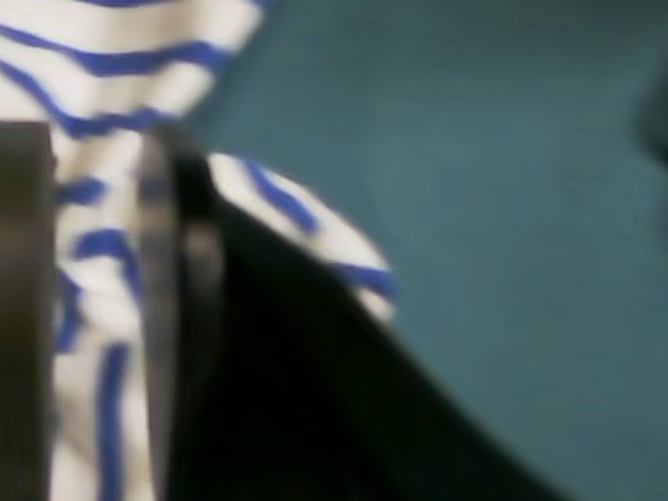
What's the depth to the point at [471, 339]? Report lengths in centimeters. approx. 21.7 cm
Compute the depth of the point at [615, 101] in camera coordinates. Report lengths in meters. approx. 0.214 m
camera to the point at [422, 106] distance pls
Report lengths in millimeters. approx. 212 mm
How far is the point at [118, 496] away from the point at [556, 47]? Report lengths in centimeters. approx. 13.7 cm
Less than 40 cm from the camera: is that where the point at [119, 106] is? yep
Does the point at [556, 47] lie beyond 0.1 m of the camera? yep
